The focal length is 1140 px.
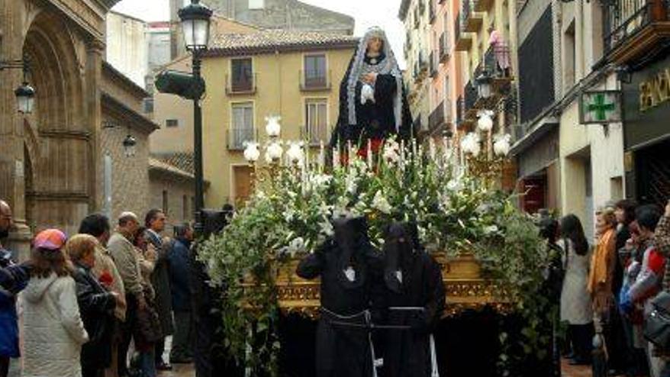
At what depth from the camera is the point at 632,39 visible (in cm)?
1334

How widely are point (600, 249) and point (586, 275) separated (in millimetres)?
1033

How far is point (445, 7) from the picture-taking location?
144 ft

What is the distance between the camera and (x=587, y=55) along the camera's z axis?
18.5m

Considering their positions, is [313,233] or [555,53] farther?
[555,53]

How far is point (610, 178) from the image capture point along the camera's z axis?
1720 cm

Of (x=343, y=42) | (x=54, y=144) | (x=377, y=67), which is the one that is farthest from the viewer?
(x=343, y=42)

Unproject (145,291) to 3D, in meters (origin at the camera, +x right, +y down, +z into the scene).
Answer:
(-1.79, 0.97, 10.71)

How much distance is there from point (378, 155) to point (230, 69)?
48946mm

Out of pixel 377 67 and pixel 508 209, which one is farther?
pixel 377 67

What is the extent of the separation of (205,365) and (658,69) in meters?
7.77

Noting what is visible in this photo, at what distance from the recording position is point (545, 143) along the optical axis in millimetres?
23922

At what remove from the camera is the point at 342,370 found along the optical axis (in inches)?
295

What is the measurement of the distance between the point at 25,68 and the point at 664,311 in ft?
49.1

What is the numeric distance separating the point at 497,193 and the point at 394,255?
1.50m

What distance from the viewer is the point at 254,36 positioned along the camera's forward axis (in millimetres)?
58815

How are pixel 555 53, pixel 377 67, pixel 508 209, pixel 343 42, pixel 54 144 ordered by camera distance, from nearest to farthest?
pixel 508 209
pixel 377 67
pixel 555 53
pixel 54 144
pixel 343 42

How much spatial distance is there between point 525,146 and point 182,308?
14633mm

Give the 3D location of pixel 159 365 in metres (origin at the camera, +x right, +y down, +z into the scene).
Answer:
(-1.98, 2.00, 12.79)

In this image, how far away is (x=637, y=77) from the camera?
15.3 meters

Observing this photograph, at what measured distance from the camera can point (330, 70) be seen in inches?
2279

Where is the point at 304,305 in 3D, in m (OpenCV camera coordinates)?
(-0.22, 0.84, 8.12)

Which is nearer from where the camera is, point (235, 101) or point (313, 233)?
point (313, 233)
